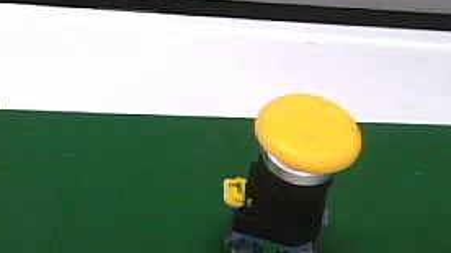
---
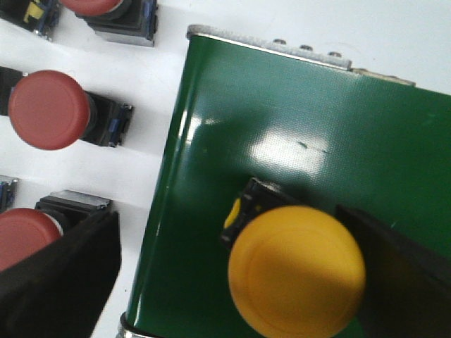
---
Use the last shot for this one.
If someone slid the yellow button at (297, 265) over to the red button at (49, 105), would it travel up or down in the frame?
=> up
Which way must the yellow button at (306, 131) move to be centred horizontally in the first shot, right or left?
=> left
